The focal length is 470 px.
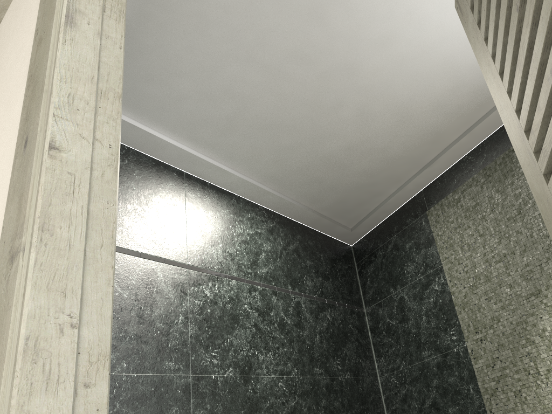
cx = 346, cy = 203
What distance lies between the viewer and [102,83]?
1090 mm

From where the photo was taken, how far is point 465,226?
3187mm

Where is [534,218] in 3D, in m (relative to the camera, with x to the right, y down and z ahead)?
(1.09, 0.09, 2.74)

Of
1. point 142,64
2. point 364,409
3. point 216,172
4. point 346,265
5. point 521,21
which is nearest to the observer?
point 521,21

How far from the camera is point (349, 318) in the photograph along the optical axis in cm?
379

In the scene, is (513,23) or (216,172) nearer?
(513,23)

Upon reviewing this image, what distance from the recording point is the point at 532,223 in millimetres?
2744

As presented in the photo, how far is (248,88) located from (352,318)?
7.20ft

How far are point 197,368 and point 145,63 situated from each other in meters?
1.47

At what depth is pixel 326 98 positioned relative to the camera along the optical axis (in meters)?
2.52

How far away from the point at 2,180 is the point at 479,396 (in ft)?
9.09

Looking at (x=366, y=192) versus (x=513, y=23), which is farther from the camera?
(x=366, y=192)

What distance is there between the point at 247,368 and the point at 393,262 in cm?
157

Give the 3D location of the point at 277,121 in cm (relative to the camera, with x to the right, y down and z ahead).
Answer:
(-38, -45, 261)

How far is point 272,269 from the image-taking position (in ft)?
10.4

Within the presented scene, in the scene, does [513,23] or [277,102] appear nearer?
[513,23]

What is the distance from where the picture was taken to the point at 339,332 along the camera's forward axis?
359 centimetres

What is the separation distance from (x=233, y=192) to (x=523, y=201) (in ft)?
6.03

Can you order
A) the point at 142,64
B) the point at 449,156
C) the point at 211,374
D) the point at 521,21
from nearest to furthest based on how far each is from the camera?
the point at 521,21 → the point at 142,64 → the point at 211,374 → the point at 449,156

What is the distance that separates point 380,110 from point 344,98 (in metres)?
0.26

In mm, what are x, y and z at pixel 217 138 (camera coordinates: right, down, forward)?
(-726, -367, 2648)

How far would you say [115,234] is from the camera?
3.13 ft

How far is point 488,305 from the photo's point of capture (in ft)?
9.70
